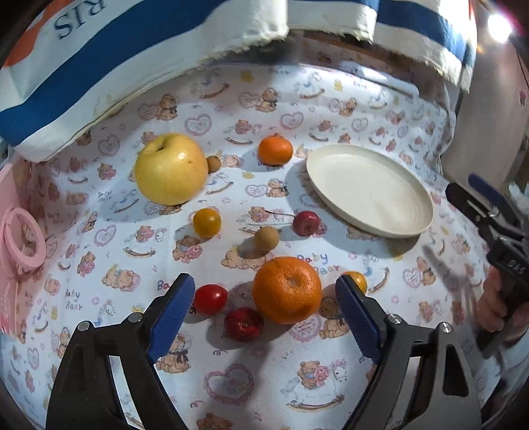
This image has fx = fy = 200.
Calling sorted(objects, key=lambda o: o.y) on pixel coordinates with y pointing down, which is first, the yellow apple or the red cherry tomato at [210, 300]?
the yellow apple

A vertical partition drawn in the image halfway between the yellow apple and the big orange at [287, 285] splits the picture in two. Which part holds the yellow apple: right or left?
left

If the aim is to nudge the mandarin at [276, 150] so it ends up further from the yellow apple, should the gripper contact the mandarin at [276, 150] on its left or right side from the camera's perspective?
left

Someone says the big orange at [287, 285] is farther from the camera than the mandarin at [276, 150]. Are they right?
no

